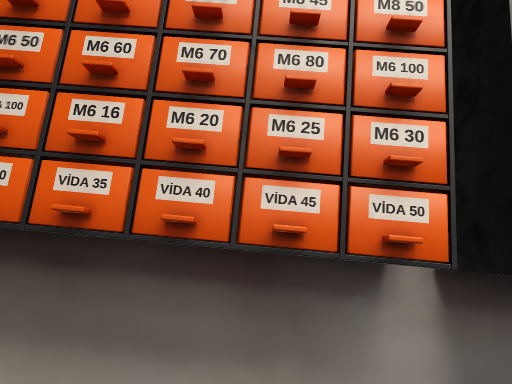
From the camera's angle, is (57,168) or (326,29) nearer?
(57,168)

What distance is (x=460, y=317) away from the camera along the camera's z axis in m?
0.510

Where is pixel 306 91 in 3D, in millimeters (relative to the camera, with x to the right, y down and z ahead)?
(60, -119, 378)

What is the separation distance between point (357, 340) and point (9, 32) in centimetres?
64.9

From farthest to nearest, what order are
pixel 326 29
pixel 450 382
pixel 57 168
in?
1. pixel 450 382
2. pixel 326 29
3. pixel 57 168

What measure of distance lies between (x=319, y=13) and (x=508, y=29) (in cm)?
23.5

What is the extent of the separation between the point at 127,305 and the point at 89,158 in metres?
0.274

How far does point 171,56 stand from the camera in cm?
39.1

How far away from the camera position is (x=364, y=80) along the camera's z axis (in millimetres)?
379

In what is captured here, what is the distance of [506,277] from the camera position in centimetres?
52.0

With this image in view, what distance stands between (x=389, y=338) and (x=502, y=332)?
0.583 feet

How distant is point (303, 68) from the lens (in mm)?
384

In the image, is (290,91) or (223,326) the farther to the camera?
(223,326)

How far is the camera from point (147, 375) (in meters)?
0.504

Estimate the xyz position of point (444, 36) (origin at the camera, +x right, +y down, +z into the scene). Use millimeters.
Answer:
(232, -192, 394)

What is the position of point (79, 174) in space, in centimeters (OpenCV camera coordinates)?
(-20.1, -2.0, 36.5)

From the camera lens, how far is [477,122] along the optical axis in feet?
1.430

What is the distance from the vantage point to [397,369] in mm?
498

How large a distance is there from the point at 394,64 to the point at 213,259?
38.7 centimetres

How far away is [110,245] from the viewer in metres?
0.544

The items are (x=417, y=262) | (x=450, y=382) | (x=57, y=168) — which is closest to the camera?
(x=417, y=262)

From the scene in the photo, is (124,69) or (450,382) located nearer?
(124,69)

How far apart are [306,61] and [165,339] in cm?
46.3
